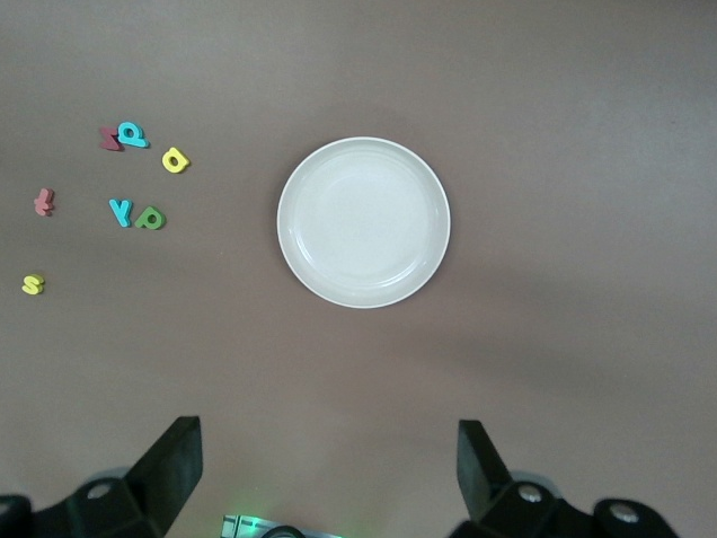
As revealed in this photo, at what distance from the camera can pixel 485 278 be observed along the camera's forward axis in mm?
536

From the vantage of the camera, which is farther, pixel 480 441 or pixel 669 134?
pixel 669 134

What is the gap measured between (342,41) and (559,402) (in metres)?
0.525

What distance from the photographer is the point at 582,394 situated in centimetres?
57.5

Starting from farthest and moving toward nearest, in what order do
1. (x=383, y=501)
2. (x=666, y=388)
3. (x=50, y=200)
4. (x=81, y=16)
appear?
(x=383, y=501), (x=666, y=388), (x=50, y=200), (x=81, y=16)

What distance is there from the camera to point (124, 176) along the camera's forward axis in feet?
1.702

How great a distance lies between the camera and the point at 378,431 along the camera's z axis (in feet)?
1.981

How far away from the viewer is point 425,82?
1.567 feet

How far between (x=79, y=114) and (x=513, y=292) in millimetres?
555

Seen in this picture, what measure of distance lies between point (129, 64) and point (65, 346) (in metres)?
0.375

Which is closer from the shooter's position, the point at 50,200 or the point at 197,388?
the point at 50,200

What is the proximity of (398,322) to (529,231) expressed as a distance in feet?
0.635

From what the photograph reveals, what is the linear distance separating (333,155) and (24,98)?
35.9 cm

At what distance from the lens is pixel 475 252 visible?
20.80 inches

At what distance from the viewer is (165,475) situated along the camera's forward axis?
12.2 centimetres

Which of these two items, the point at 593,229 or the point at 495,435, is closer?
the point at 593,229

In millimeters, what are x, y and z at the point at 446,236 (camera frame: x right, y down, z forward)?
(101, -37, 499)

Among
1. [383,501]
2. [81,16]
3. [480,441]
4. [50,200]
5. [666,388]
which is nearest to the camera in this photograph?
[480,441]

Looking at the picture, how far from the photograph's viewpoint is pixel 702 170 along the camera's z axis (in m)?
0.492

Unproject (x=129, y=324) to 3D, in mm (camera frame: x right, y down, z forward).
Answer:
(-302, 73, 574)

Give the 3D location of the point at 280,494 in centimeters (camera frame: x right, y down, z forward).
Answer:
(-11.6, 33.4, 64.2)

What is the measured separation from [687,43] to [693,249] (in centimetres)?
23.1

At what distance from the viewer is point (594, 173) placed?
497mm
